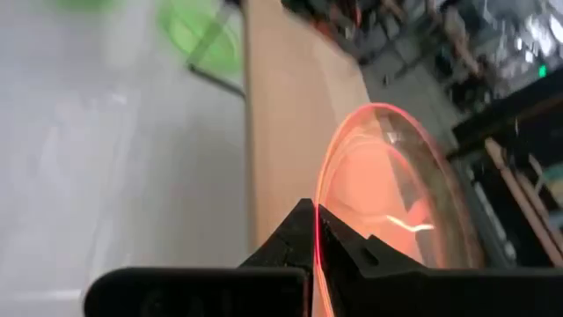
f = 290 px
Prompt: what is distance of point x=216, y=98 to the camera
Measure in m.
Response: Depth: 0.41 meters.

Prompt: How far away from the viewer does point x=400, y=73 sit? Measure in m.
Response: I'd estimate 3.71 meters.

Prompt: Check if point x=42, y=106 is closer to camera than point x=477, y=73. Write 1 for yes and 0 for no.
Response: 1

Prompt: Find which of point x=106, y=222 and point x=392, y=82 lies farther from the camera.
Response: Farther: point x=392, y=82

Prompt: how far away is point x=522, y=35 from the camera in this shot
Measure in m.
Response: Roughly 3.57 meters from the viewpoint.

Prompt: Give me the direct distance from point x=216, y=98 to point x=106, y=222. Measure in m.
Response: Somewhere around 0.22 meters.

